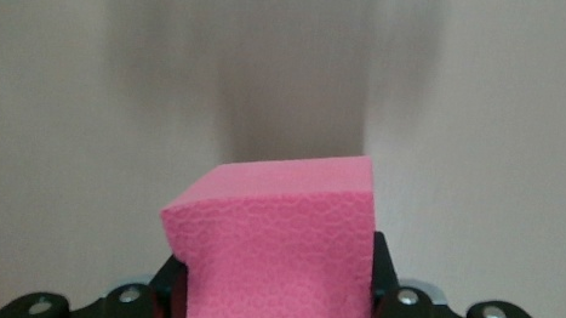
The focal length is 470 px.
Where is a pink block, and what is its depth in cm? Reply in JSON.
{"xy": [272, 238], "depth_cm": 12.6}
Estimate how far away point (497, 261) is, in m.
0.217
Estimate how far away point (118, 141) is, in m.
0.212
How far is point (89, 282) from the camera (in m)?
0.221
